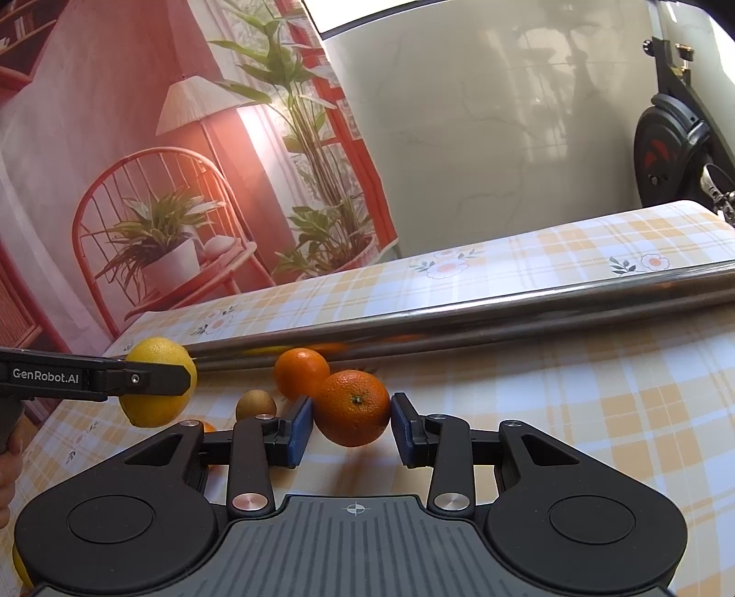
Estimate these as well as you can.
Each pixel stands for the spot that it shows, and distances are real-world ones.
Question: What is the Euclidean distance between pixel x=641, y=261 and pixel x=441, y=68? A rough figure will do.
Answer: 108 cm.

Question: how far away is pixel x=401, y=477 from pixel x=579, y=444
A rough figure will do.
Answer: 9 cm.

Question: Distance of pixel x=543, y=164 relative to pixel x=303, y=264? A rough figure will do.
Answer: 92 cm.

